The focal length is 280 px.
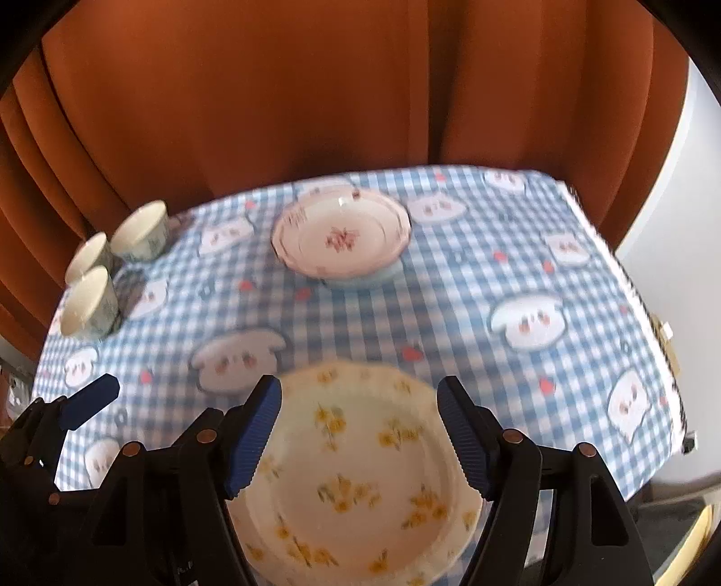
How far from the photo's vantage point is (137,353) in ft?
0.942

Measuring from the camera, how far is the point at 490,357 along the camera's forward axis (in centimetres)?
26.4

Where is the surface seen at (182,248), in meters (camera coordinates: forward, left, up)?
(0.394, 0.298, 0.102)

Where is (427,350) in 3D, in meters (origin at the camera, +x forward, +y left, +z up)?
(0.274, -0.070, -0.042)

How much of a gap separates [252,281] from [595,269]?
52.0 cm

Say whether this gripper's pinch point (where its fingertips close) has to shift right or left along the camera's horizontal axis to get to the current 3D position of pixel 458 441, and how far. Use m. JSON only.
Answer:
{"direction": "right", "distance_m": 0.035}

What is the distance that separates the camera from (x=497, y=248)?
349 millimetres

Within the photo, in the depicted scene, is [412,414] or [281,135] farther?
[281,135]

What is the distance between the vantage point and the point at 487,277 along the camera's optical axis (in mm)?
322

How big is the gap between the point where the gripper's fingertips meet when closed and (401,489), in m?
0.124

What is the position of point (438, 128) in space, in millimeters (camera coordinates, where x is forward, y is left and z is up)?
(406, -143, 323)

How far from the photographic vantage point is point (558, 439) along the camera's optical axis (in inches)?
8.10

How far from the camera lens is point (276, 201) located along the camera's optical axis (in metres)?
0.438

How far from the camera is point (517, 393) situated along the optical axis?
9.41 inches

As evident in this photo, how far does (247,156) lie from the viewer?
1.299 ft

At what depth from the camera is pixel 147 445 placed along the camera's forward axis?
220 mm

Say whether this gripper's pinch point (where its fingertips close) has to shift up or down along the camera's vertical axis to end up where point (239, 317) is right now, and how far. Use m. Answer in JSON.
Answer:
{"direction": "up", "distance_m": 0.027}

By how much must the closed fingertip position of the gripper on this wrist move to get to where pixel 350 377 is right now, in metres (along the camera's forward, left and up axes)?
(0.090, 0.007, -0.019)

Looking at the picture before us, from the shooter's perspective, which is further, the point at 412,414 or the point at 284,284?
the point at 284,284

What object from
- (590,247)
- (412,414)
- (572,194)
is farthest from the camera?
(572,194)

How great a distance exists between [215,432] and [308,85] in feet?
1.427

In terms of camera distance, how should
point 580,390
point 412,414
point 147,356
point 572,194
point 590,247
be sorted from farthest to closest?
point 572,194 > point 590,247 > point 147,356 > point 580,390 > point 412,414

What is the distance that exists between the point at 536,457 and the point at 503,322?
253 mm

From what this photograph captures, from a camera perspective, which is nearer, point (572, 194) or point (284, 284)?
point (284, 284)

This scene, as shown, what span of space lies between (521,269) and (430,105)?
307 mm

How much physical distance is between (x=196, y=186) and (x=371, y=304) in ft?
1.330

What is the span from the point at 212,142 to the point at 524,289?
1.718ft
